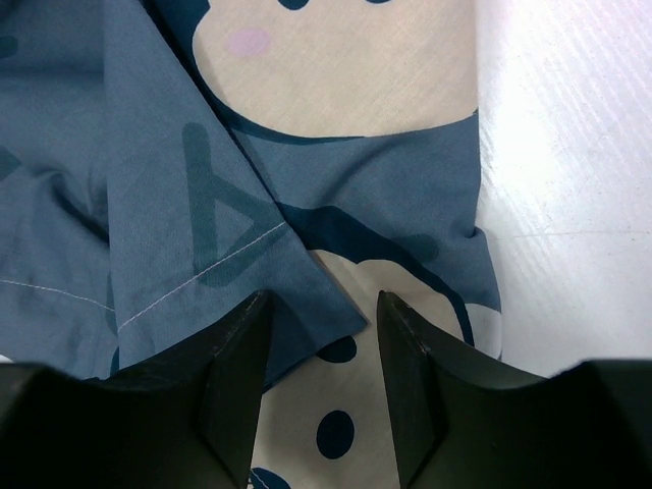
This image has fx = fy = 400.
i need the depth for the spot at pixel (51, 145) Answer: Approximately 0.158 m.
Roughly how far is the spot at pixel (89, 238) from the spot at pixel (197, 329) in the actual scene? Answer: Approximately 0.070 m.
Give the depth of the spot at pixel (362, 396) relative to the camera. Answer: Approximately 0.152 m.
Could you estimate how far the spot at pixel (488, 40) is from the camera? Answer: Approximately 0.135 m.
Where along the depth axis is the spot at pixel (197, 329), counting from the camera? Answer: Approximately 0.141 m.
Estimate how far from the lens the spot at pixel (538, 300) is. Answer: Approximately 0.134 m.
